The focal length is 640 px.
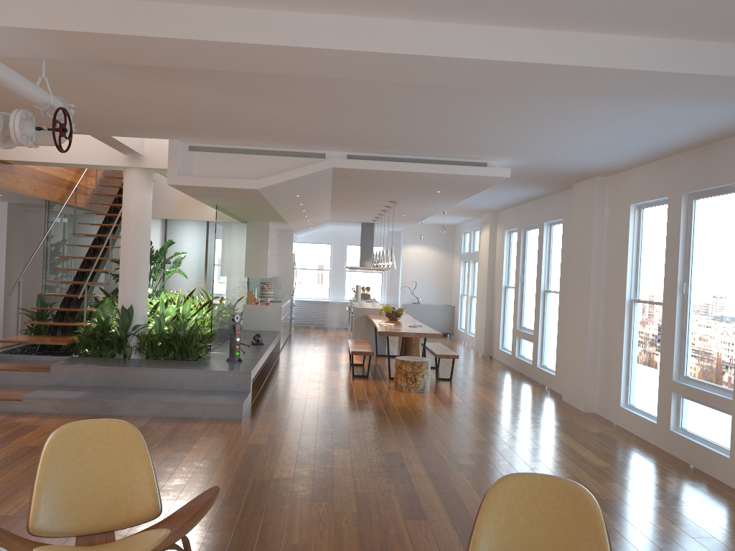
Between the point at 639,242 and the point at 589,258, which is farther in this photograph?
the point at 589,258

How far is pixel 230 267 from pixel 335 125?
4736 millimetres

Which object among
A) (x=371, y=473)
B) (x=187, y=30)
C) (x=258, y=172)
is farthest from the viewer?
(x=258, y=172)

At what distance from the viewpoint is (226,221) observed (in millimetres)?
8946

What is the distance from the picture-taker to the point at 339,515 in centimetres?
393

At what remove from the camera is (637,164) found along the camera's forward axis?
253 inches

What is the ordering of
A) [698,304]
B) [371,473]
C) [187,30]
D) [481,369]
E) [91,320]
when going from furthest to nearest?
[481,369] > [91,320] > [698,304] > [371,473] > [187,30]

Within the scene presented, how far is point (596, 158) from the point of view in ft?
20.4

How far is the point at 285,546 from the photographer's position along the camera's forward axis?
11.3ft

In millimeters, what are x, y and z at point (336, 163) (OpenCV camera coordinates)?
(-311, -1119, 6343)

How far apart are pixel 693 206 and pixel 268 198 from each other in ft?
14.1

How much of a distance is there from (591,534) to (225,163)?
507 centimetres

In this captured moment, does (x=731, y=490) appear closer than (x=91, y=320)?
Yes

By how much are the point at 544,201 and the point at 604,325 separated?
9.07 feet

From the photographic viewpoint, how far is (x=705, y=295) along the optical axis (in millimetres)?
5406

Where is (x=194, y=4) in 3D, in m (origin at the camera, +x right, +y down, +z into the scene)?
(-0.86, -1.34, 3.16)

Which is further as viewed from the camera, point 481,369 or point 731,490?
point 481,369

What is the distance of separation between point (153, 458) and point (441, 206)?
5.97 m

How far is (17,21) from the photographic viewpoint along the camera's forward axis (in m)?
3.10

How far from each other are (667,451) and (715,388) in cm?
89

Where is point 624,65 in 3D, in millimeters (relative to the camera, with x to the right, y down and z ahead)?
(1334, -1088, 3299)

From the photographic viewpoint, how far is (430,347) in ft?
31.6

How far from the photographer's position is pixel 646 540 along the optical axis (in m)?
3.76
